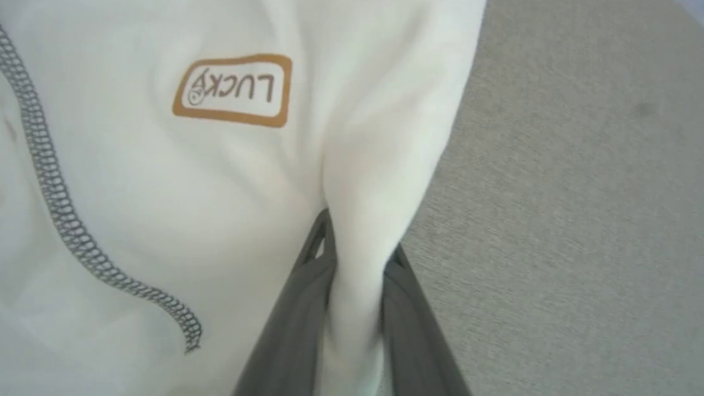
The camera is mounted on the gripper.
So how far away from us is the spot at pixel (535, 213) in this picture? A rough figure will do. roughly 15 cm
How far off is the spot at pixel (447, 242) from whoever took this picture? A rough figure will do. roughly 14 cm
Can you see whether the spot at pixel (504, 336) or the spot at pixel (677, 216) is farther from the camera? the spot at pixel (677, 216)
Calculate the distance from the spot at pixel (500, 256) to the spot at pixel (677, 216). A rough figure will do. roughly 13 cm
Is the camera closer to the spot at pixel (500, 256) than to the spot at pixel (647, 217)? yep
